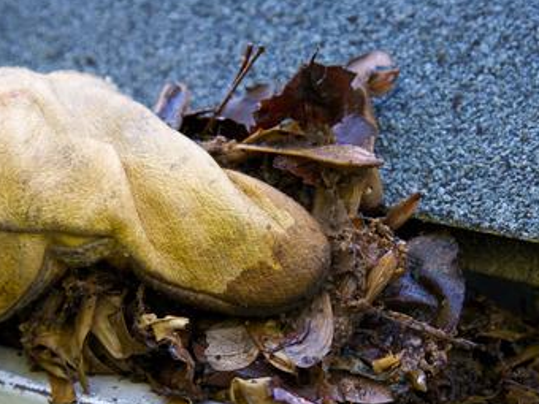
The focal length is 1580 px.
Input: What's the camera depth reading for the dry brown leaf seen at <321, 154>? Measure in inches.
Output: 27.9
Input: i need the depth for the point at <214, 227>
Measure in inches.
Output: 26.5
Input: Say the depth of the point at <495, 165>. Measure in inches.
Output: 28.9
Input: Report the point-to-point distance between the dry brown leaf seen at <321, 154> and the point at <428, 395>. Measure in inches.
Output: 4.7
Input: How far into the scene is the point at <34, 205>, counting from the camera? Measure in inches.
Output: 26.4
